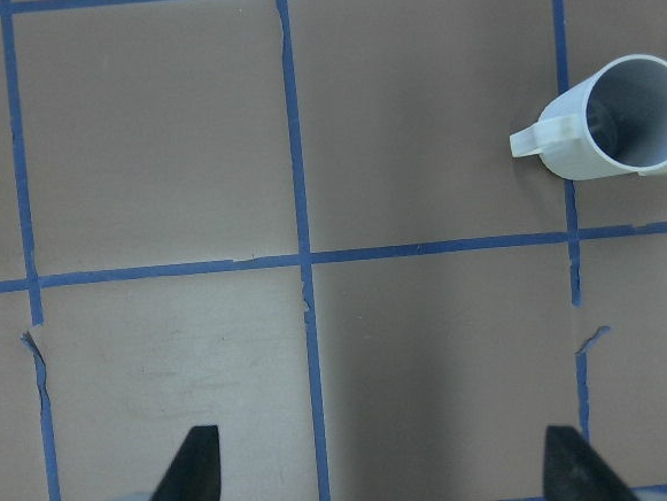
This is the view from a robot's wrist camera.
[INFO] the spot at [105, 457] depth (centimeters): 48
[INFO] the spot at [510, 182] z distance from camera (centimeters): 47
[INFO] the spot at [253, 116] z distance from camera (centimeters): 47
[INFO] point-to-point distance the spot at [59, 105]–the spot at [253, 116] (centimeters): 17
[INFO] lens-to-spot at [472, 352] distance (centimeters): 48
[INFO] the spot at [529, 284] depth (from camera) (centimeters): 47
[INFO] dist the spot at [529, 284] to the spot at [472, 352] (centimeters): 8
